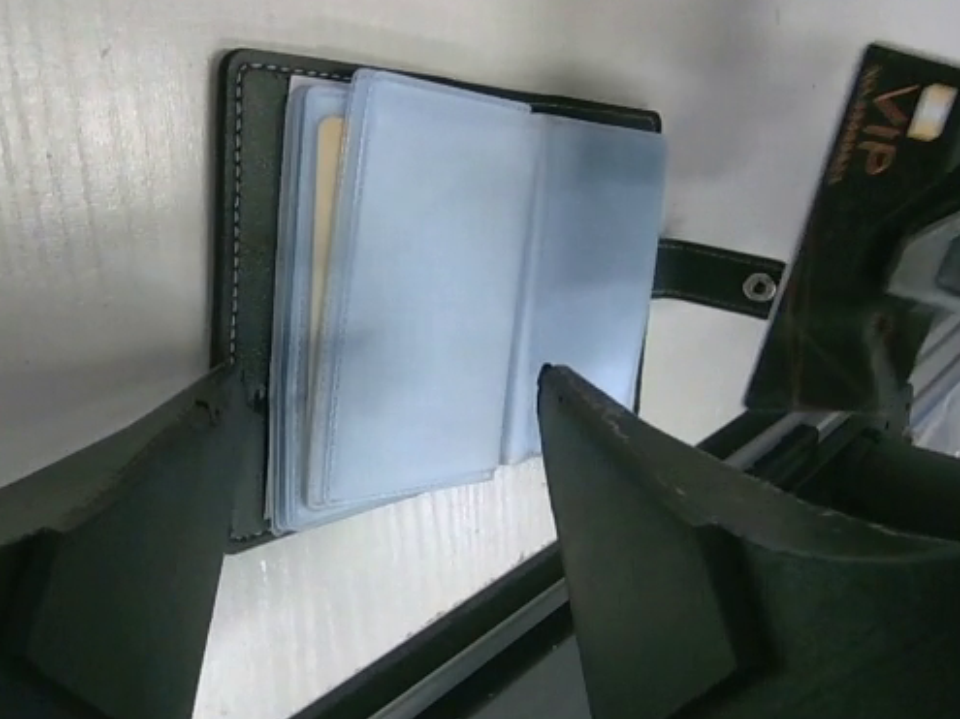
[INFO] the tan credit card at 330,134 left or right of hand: left
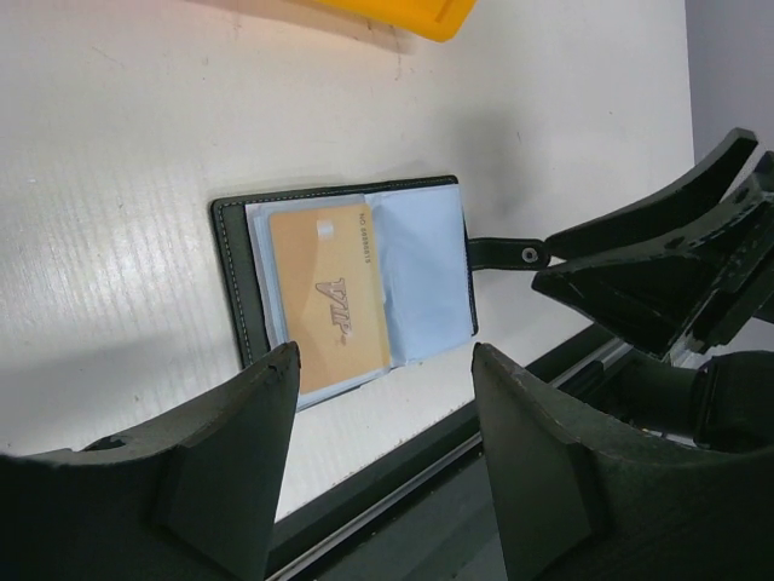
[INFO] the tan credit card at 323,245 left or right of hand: left
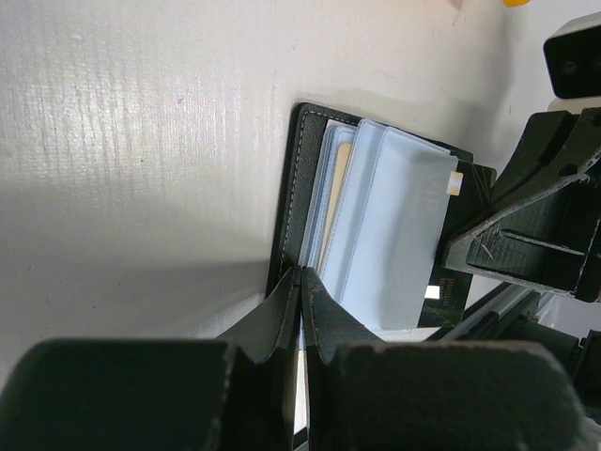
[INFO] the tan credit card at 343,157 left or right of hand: right
